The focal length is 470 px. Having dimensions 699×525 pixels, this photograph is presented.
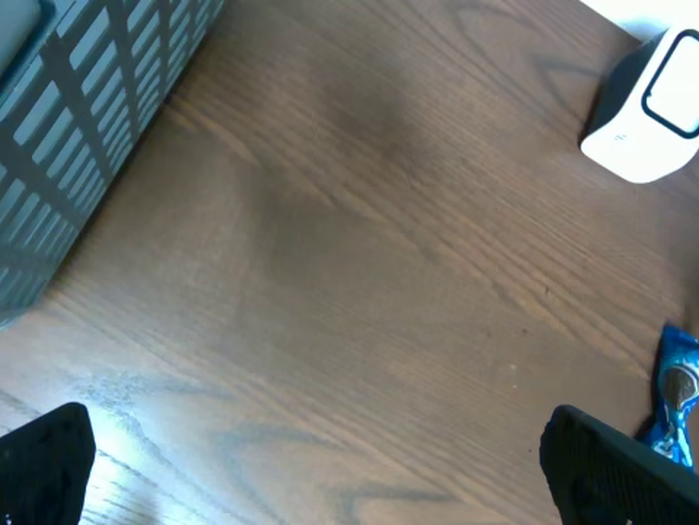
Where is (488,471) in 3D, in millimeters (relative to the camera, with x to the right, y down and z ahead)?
(124, 188, 434)

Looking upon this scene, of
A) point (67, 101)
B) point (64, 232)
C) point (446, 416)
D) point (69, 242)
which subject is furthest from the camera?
point (446, 416)

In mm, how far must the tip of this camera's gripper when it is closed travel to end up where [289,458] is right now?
320

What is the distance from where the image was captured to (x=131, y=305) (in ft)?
1.201

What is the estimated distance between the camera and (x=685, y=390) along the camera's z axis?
1.602 feet

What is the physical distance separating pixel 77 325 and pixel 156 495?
0.475 ft

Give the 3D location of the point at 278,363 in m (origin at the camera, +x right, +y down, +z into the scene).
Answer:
(-0.060, 0.085, 0.393)

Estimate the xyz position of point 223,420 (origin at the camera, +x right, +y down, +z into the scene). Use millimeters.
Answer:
(-102, 128, 375)

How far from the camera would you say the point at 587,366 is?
0.478 m

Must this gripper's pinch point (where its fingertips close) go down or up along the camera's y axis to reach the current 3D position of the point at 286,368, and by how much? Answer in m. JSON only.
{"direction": "down", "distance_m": 0.055}

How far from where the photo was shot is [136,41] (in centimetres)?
22.5

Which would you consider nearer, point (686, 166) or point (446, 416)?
point (446, 416)

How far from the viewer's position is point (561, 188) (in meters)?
0.497

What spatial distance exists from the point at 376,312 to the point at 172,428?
194mm

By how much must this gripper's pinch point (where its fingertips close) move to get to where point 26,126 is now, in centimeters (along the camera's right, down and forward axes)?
(-11.2, -8.5, 7.1)

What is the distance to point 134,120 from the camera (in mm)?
302

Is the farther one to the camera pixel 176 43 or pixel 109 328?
pixel 109 328

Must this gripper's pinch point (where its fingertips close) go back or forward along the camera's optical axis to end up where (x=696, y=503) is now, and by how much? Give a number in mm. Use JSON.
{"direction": "back", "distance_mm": 32}

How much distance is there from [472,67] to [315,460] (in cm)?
40.4

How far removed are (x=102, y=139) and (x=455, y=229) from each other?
12.36 inches

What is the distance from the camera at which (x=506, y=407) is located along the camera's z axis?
17.60 inches

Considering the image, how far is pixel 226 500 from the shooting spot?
0.368 meters

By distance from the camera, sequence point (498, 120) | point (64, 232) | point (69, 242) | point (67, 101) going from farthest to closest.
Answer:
point (498, 120) > point (69, 242) > point (64, 232) > point (67, 101)

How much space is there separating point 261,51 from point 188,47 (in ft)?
0.341

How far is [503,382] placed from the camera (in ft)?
1.475

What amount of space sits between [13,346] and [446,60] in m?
0.462

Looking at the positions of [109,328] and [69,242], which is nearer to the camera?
[69,242]
